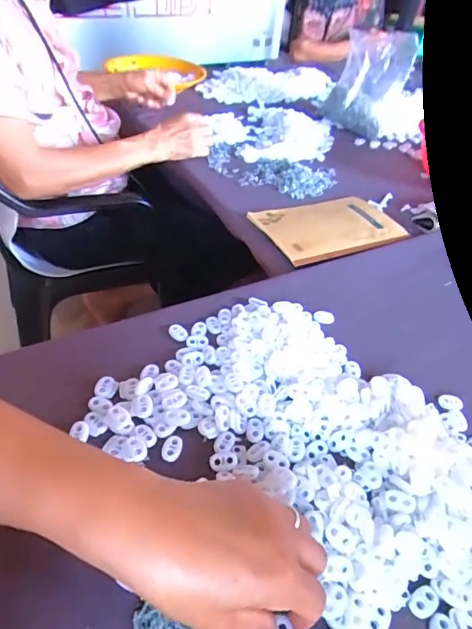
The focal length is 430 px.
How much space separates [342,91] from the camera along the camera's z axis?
1019mm

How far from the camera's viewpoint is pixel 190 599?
22.2 cm

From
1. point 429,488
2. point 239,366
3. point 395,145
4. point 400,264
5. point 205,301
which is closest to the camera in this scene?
point 429,488

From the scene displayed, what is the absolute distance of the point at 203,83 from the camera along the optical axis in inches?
44.87

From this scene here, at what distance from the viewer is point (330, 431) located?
1.262 feet

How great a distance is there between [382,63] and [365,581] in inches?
41.01

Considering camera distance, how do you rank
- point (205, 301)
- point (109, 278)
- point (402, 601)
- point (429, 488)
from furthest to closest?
point (109, 278) > point (205, 301) > point (429, 488) > point (402, 601)

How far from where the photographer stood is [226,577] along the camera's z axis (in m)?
0.222

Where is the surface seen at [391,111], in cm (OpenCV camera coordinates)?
(38.6, -50.3, 107.3)

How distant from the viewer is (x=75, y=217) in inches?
31.18

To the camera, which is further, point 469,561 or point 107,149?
point 107,149

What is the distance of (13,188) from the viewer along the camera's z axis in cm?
64.3

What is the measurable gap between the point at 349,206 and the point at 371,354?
0.988ft

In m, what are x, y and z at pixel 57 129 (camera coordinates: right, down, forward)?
(-0.300, -0.310, 0.728)

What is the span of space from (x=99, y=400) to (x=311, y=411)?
19.1 centimetres

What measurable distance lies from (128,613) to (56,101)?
0.739 meters

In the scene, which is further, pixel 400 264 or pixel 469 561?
pixel 400 264

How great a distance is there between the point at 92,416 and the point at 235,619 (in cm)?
20.1

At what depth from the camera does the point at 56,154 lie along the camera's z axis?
0.663m

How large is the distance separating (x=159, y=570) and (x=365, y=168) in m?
0.835

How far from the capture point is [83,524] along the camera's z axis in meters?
0.225

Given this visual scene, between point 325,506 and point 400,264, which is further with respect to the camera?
point 400,264

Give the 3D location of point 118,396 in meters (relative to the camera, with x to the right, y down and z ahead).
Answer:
(-0.107, 0.074, 0.395)
